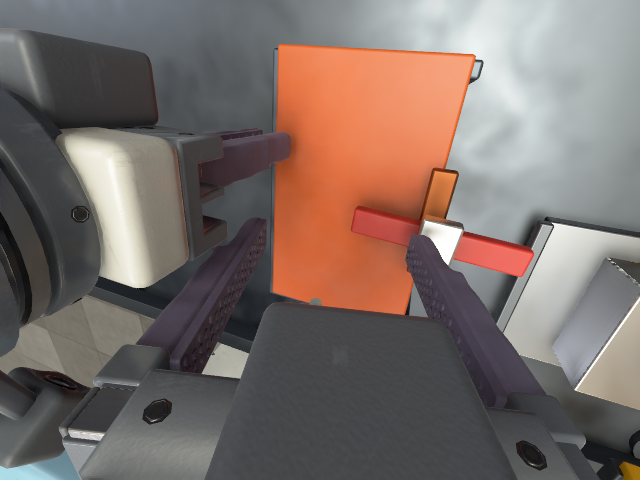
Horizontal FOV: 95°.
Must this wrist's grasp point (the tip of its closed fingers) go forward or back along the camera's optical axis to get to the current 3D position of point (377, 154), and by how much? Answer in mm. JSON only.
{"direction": "forward", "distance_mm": 28}

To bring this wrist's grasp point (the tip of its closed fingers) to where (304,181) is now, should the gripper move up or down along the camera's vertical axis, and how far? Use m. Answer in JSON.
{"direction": "up", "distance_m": 0.044}

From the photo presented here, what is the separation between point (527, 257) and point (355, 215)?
105 millimetres

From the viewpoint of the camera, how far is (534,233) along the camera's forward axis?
240 millimetres

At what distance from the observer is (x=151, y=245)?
0.256ft

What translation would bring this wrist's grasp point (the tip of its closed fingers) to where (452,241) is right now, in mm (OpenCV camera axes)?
(68, 1, 4)

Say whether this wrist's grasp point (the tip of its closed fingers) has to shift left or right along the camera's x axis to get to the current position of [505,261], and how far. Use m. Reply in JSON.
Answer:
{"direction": "right", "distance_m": 0.103}

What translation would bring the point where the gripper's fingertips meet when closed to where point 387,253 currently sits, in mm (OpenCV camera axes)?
(41, 10, 54)

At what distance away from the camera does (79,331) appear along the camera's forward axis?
2464 mm

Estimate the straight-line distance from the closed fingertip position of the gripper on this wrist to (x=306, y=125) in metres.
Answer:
0.089

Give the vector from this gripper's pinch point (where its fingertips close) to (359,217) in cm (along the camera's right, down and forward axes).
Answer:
(1.7, -1.5, 2.9)

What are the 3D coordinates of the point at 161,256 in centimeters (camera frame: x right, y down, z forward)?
(-4.4, 0.5, 8.2)

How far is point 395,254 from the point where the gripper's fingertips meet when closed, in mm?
71

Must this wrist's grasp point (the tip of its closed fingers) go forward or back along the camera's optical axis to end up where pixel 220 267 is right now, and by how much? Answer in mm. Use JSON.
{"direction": "back", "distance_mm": 54}

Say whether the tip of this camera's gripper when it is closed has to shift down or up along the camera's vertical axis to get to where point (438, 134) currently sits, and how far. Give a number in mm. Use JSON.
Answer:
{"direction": "up", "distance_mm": 64}

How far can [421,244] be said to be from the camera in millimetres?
152

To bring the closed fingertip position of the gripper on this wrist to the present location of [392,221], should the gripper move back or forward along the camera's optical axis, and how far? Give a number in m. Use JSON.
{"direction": "forward", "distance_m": 0.023}

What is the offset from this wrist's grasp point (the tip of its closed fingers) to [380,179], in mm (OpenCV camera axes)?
(32, -41, 34)
